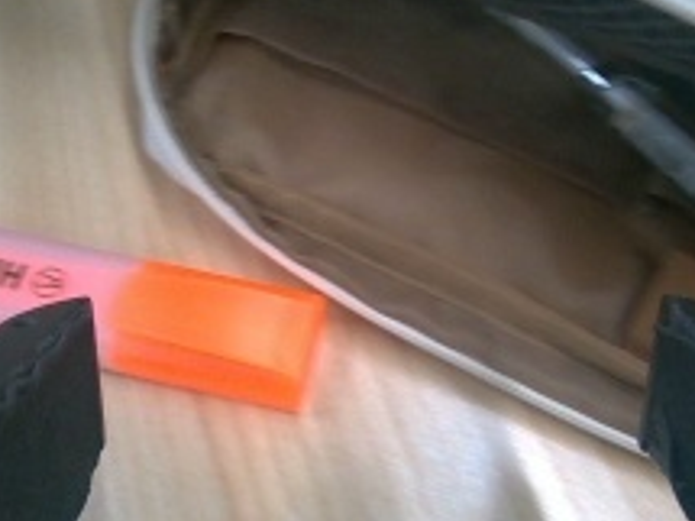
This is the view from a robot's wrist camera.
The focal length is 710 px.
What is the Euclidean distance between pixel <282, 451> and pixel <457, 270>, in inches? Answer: around 2.0in
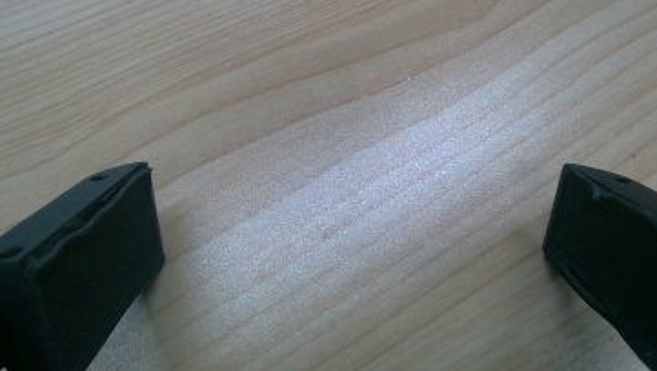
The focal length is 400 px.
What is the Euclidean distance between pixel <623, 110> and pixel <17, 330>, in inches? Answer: around 5.8in
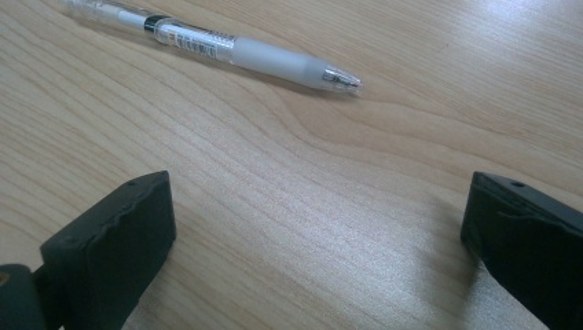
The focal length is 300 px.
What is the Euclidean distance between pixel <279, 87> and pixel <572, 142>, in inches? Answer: around 4.5in
